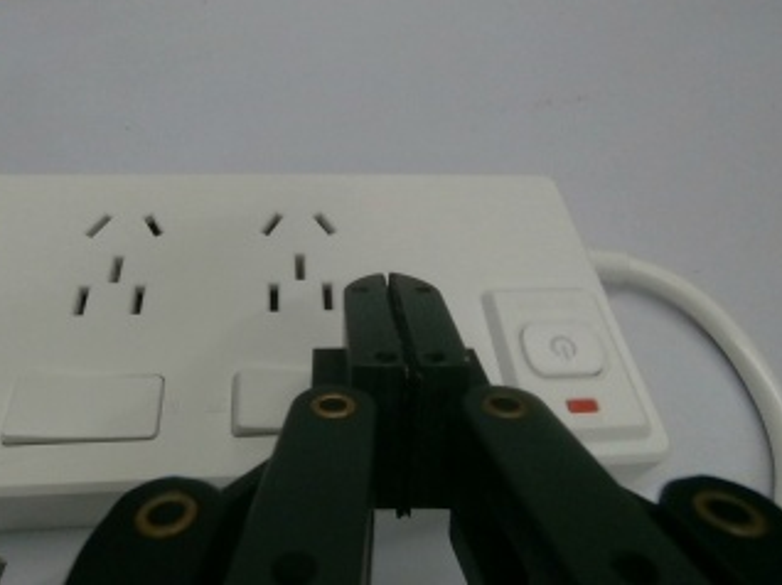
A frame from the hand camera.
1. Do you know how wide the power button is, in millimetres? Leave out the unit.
18
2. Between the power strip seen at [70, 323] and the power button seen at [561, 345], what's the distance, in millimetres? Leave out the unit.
111
